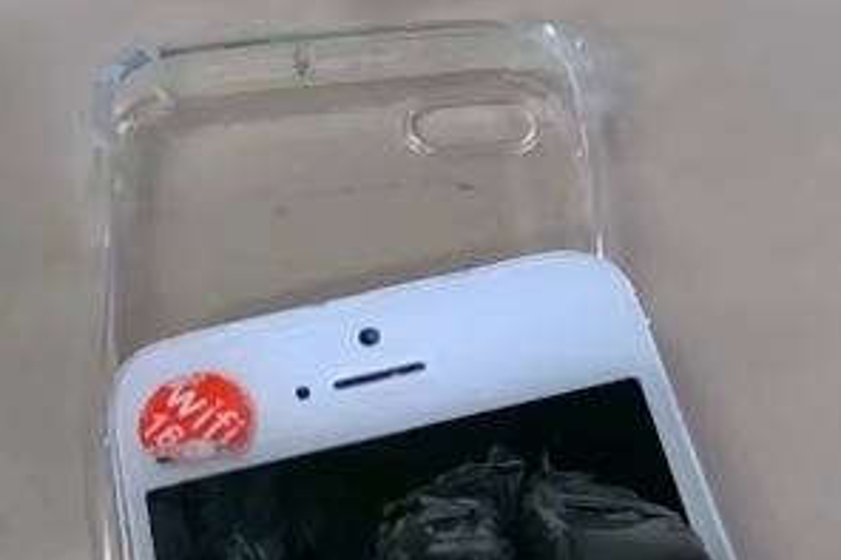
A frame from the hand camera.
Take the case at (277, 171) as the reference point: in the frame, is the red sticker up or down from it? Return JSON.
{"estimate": "down"}

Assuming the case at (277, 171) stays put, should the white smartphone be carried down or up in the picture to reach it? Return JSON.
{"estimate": "up"}

